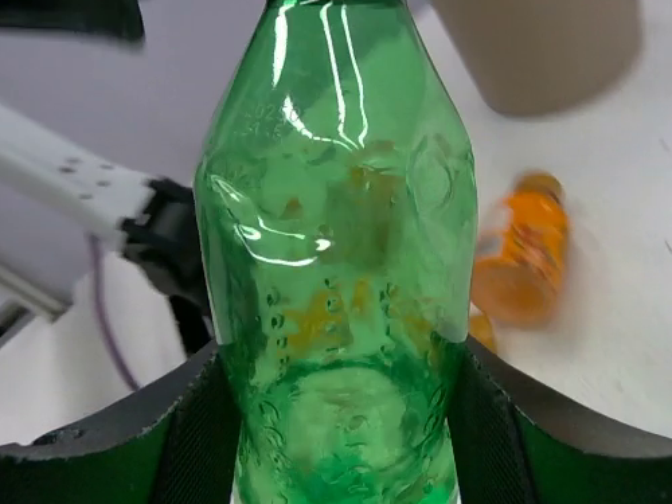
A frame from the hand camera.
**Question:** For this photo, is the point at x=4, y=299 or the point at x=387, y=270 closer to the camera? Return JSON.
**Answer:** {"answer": "point at x=387, y=270"}

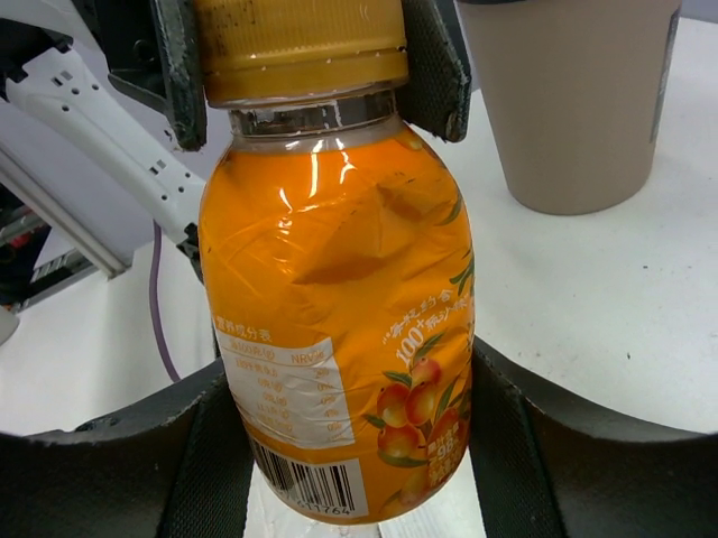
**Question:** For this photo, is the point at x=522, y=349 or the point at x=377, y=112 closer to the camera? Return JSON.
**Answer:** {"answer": "point at x=377, y=112"}

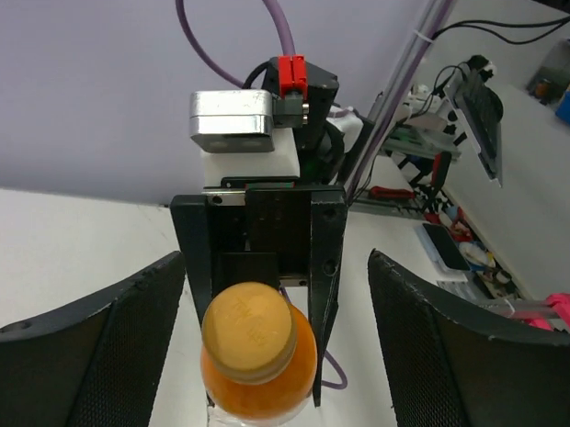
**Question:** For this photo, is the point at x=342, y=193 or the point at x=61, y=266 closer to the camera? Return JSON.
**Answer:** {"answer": "point at x=342, y=193"}

